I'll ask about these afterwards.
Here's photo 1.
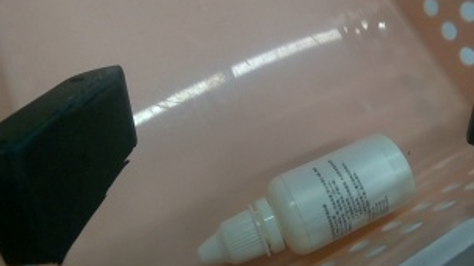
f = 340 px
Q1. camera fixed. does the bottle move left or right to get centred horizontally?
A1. Left.

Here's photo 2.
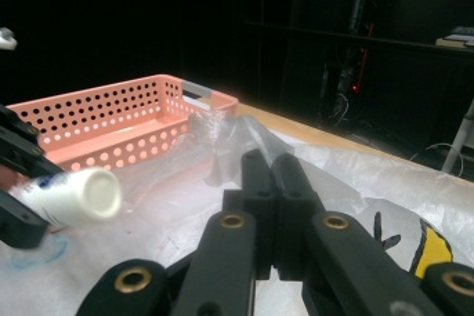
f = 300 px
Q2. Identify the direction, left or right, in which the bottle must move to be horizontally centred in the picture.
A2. Right.

